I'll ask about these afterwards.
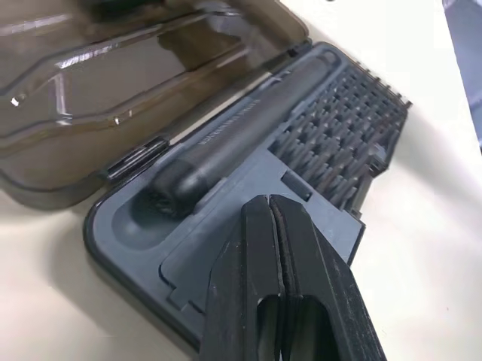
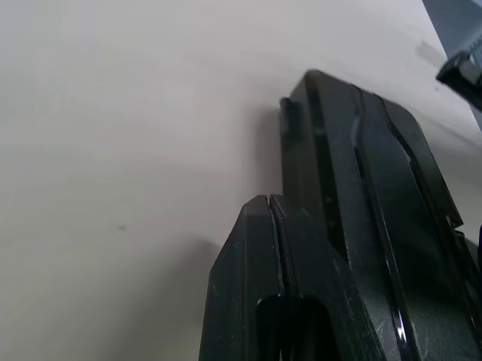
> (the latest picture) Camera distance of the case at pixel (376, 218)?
110 millimetres
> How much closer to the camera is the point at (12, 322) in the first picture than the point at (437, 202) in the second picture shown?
48 millimetres
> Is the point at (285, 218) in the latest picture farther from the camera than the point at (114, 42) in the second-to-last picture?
no
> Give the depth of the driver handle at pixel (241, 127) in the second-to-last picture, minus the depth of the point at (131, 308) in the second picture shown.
40 millimetres
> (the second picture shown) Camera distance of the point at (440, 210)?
126 millimetres
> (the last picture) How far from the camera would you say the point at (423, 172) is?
138 millimetres
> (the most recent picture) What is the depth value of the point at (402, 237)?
109 millimetres
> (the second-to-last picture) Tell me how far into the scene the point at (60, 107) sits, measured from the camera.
119 millimetres
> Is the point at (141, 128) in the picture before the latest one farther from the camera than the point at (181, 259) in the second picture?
yes
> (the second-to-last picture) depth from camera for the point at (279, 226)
75 millimetres
